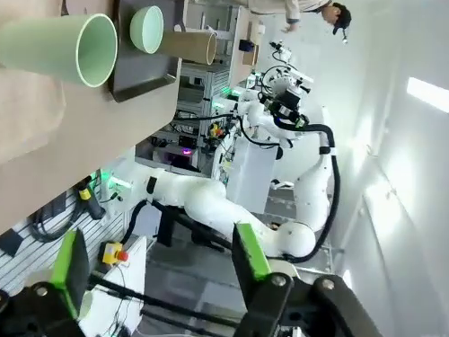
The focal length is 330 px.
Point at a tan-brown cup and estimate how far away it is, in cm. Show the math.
Position in the image: (189, 45)
Opposite edges: (185, 59), (192, 31)
Size in pixels = √((192 - 185)² + (59 - 31)²) = 29 px
Real size ≈ 7.8 cm
Distance = focal length · real size / size in pixels = 330 · 7.8 / 29 = 88.8 cm
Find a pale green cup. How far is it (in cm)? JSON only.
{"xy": [57, 48], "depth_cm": 34.0}
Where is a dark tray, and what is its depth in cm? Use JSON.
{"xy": [128, 75], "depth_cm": 79.2}
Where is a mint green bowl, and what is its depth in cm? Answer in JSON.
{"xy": [145, 30], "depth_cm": 71.6}
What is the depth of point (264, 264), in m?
0.108
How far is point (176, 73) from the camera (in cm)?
105.3
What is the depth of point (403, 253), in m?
2.255
